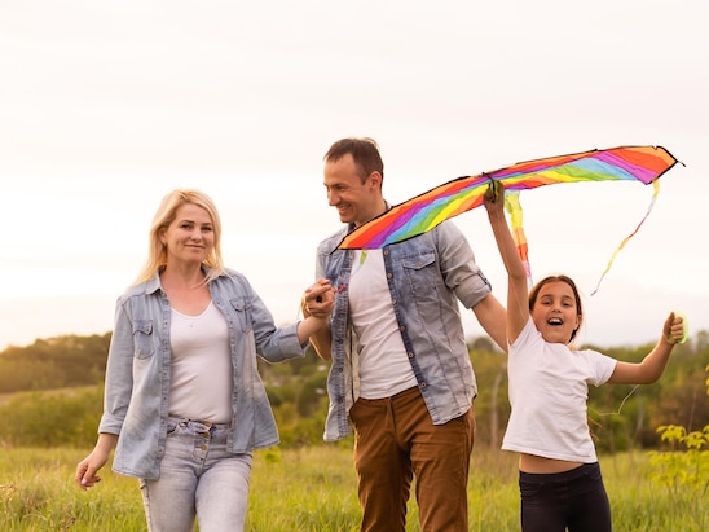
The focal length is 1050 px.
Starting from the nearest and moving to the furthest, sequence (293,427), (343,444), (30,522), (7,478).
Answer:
(30,522), (7,478), (343,444), (293,427)

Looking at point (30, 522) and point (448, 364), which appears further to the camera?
point (30, 522)

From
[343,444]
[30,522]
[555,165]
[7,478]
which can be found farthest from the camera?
[343,444]

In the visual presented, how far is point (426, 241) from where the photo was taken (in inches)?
205

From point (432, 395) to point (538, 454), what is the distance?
0.62 metres

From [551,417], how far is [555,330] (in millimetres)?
415

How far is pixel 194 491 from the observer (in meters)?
4.64

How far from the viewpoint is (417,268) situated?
202 inches

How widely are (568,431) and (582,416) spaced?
0.12m

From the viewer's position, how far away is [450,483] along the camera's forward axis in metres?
4.92

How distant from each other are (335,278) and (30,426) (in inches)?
735

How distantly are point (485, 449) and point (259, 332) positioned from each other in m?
8.47

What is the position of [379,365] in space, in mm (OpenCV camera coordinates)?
(123, 484, 5080)

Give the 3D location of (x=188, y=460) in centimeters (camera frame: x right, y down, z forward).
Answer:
(-73, 86, 460)

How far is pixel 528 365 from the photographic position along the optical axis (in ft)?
15.3

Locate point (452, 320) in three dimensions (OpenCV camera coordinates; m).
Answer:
(0.49, 0.27, 5.23)

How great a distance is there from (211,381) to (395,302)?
38.8 inches

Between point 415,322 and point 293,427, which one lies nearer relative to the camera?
point 415,322

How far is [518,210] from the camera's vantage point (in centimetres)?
487

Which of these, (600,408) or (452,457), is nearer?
(452,457)

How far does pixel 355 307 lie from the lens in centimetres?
518

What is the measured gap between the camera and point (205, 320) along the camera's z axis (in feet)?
15.6

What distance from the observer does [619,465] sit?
48.7ft
